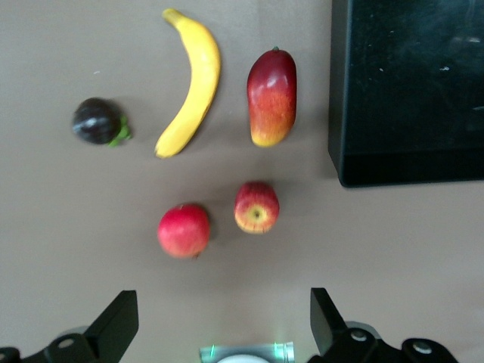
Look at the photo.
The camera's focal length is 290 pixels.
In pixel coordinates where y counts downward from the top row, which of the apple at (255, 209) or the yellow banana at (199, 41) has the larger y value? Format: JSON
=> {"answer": "the apple"}
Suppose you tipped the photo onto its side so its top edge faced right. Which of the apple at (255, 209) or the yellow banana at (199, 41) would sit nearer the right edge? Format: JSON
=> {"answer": "the yellow banana"}
